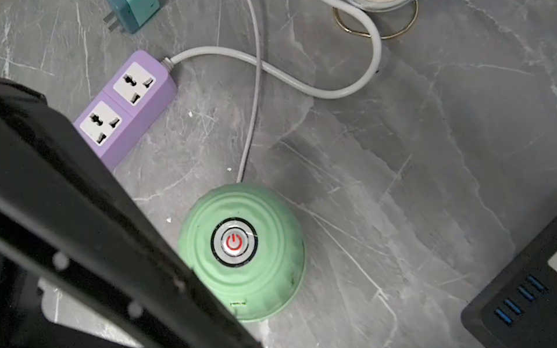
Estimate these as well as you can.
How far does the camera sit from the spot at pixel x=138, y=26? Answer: 42.6cm
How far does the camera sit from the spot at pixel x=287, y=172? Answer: 37.5cm
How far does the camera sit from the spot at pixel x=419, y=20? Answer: 42.0cm
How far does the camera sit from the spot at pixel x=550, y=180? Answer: 36.9cm
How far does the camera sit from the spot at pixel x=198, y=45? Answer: 42.3cm
